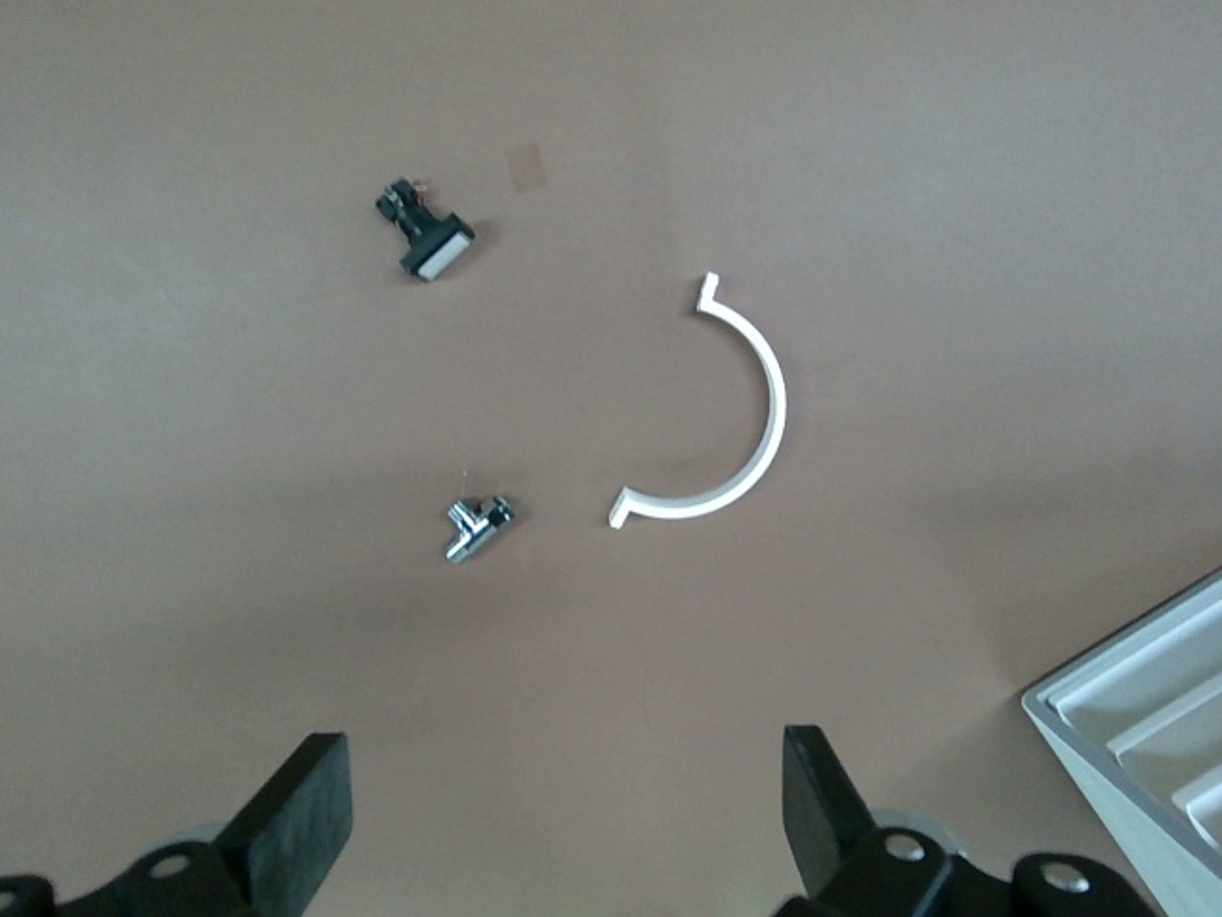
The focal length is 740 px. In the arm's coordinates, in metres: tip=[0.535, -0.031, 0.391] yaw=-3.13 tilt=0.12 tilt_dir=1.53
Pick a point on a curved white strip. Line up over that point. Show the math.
Curved white strip: pixel (663, 507)
Going straight down, the gripper lands at: (606, 437)
Gap right in the picture ~ 0.040 m
Gap up in the picture ~ -0.049 m
Picture right, in the arm's axes = (cos(yaw), sin(yaw)) = (cos(-3.13), sin(-3.13)) = (-1.000, -0.012)
Picture up, in the arm's axes = (-sin(yaw), cos(yaw)) = (0.012, -1.000)
Move = gap right * picture right + gap up * picture up = 0.040 * (-1.000, -0.012) + (-0.049) * (0.012, -1.000) = (-0.041, 0.049) m
New position = tip + move = (0.535, -0.031) + (-0.041, 0.049) = (0.494, 0.018) m
Length of the move = sqrt((-0.041)**2 + 0.049**2) = 0.064 m
Lined up already (within 0.02 m)? 0.064 >= 0.02, so no
